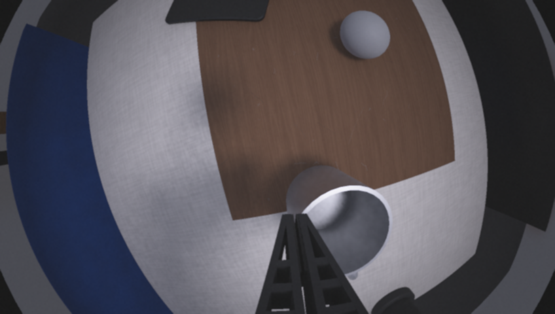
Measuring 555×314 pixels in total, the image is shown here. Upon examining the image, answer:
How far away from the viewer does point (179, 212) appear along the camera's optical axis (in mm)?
211

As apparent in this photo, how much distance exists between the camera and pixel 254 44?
188 mm

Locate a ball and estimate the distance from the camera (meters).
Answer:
(364, 34), 0.139 meters

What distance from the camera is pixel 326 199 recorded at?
0.203 m

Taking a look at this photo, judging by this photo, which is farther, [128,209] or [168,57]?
[128,209]

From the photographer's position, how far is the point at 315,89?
0.193 meters

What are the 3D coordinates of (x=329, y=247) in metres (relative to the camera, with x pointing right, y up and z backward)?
(0.052, -0.090, -0.166)

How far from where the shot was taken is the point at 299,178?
188 mm

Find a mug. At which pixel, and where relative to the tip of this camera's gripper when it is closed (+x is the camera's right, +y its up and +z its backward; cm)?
(342, 215), offset (7.0, -3.8, -12.1)

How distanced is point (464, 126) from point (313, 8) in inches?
11.79

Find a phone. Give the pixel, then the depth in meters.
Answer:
(216, 10), 0.174 meters

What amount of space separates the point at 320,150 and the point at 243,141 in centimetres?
8.4

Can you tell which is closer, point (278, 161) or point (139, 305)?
point (278, 161)

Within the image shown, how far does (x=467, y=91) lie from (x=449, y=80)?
0.060 meters

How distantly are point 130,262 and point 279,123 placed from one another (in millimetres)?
428

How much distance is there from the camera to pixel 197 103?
0.196m

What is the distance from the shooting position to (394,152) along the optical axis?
200 mm

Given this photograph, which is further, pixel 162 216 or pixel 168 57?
pixel 162 216

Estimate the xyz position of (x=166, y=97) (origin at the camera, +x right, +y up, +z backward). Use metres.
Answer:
(-0.138, 0.074, -0.195)

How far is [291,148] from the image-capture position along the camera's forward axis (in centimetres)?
20.1
